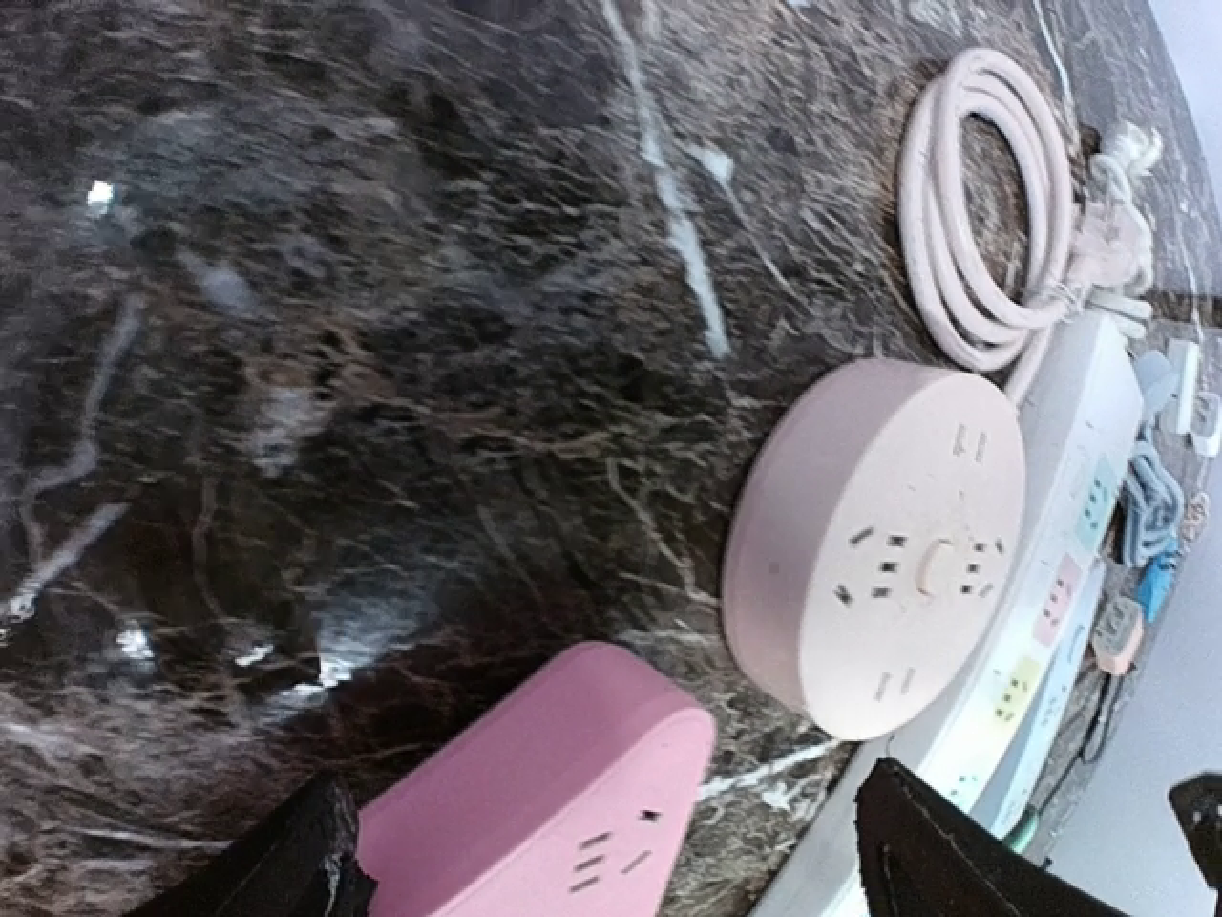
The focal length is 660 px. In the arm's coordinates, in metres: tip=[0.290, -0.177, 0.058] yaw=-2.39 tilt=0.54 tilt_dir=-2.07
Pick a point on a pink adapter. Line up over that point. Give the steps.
Pink adapter: pixel (554, 812)
Spot straight below the gripper: (550, 737)
Gap right in the picture ~ -0.005 m
Gap up in the picture ~ -0.007 m
Picture right, in the arm's axes = (cos(yaw), sin(yaw)) = (cos(-2.39), sin(-2.39)) = (-0.731, -0.683)
Picture up, in the arm's axes = (-sin(yaw), cos(yaw)) = (0.683, -0.731)
Move = gap right * picture right + gap up * picture up = -0.005 * (-0.731, -0.683) + (-0.007) * (0.683, -0.731) = (-0.001, 0.009) m
Goal = tip + move = (0.290, -0.177) + (-0.001, 0.009) = (0.289, -0.168) m
Distance to move = sqrt((-0.001)**2 + 0.009**2) = 0.009 m
Lined up before the move (within 0.02 m)? 0.009 < 0.02, so yes
